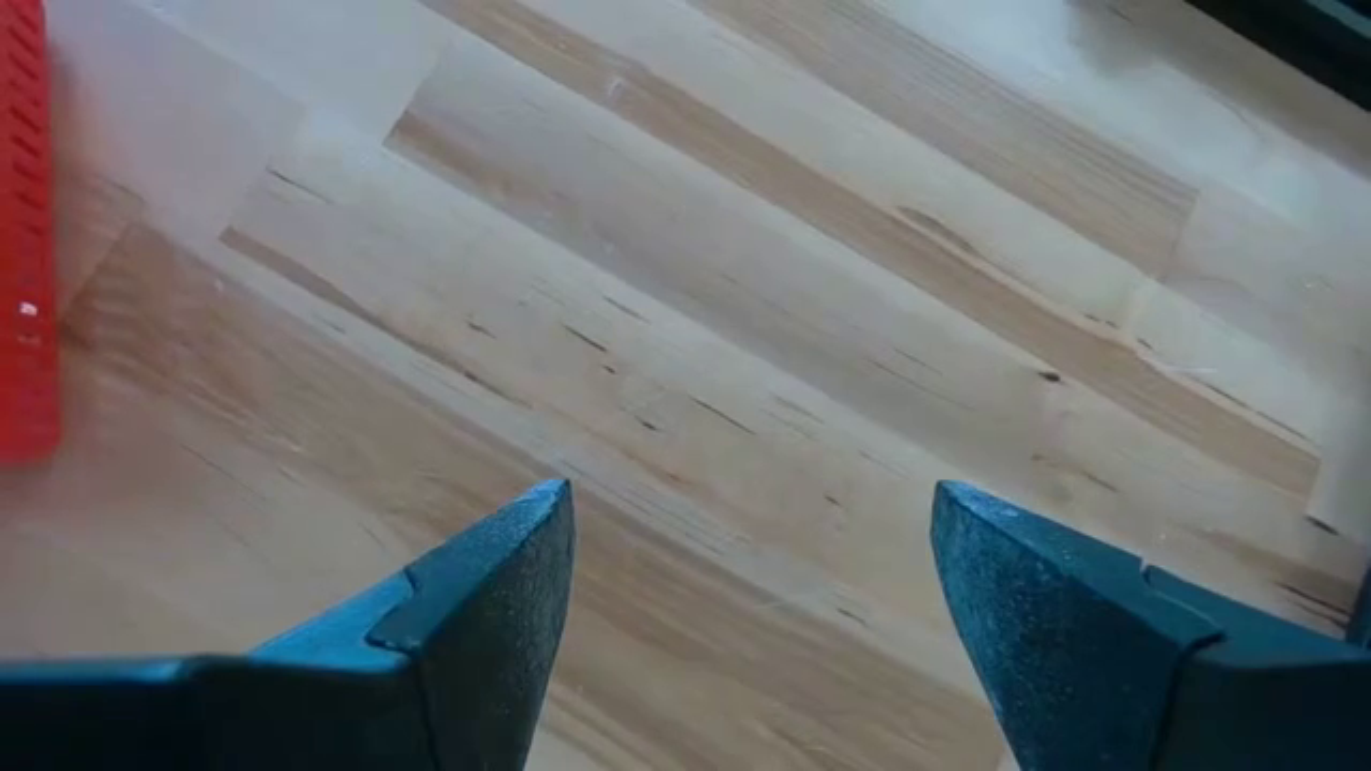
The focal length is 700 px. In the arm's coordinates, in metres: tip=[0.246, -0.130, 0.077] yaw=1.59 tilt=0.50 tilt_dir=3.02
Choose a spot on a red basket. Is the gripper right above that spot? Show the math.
Red basket: at (31, 403)
Going straight down, the gripper lands at: (711, 497)
Offset right in the image ≈ -0.169 m
Offset up in the image ≈ 0.022 m
Image right, in the arm's axes = (cos(yaw), sin(yaw)) = (cos(1.59), sin(1.59)) = (-0.019, 1.000)
Image up, in the arm's axes = (-sin(yaw), cos(yaw)) = (-1.000, -0.019)
Move = offset right × image right + offset up × image up = -0.169 × (-0.019, 1.000) + 0.022 × (-1.000, -0.019) = (-0.019, -0.169) m
Target = tip + move = (0.246, -0.130) + (-0.019, -0.169) = (0.227, -0.299) m
Length of the move = √((-0.019)² + (-0.169)²) = 0.170 m
Lined up (within 0.02 m)? 0.170 ≥ 0.02, so no
